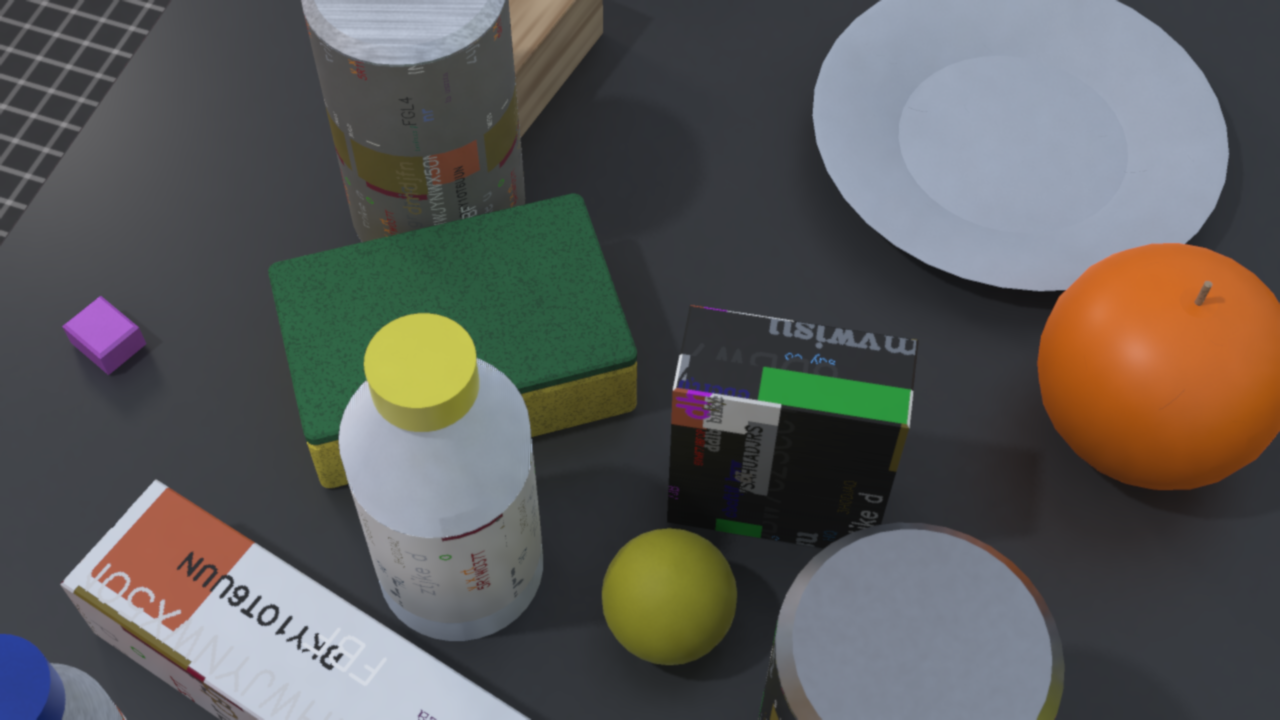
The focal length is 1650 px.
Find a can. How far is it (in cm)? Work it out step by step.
Location: (419, 108)
Endpoints: (329, 121), (514, 79)
Size in pixels = √((514 − 329)² + (121 − 79)²) = 190 px
True size ≈ 6.3 cm
Distance = focal length × true size / size in pixels = 1650 × 6.3 / 190 = 54.7 cm
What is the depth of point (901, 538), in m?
0.436
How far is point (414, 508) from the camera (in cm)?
46.0
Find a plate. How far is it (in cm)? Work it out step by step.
Location: (1019, 134)
Endpoints: (818, 145), (1227, 145)
Size in pixels = 1227 − 818 = 409 px
True size ≈ 15.6 cm
Distance = focal length × true size / size in pixels = 1650 × 15.6 / 409 = 62.9 cm
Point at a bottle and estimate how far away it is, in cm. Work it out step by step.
Location: (443, 481)
Endpoints: (350, 488), (533, 466)
Size in pixels = √((533 − 350)² + (488 − 466)²) = 184 px
True size ≈ 5.2 cm
Distance = focal length × true size / size in pixels = 1650 × 5.2 / 184 = 46.6 cm
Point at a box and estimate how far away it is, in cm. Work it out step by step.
Location: (786, 426)
Endpoints: (672, 413), (902, 449)
Size in pixels = √((902 − 672)² + (449 − 413)²) = 233 px
True size ≈ 6.9 cm
Distance = focal length × true size / size in pixels = 1650 × 6.9 / 233 = 48.9 cm
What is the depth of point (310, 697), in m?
0.485
